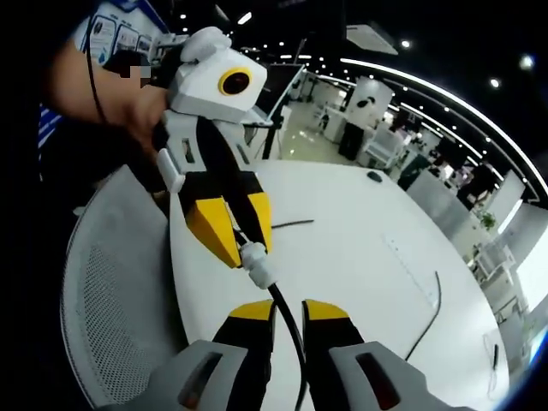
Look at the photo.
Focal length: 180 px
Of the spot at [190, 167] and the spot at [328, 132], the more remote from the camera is the spot at [328, 132].
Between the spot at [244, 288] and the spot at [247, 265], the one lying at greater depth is the spot at [244, 288].
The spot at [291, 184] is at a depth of 590 mm.
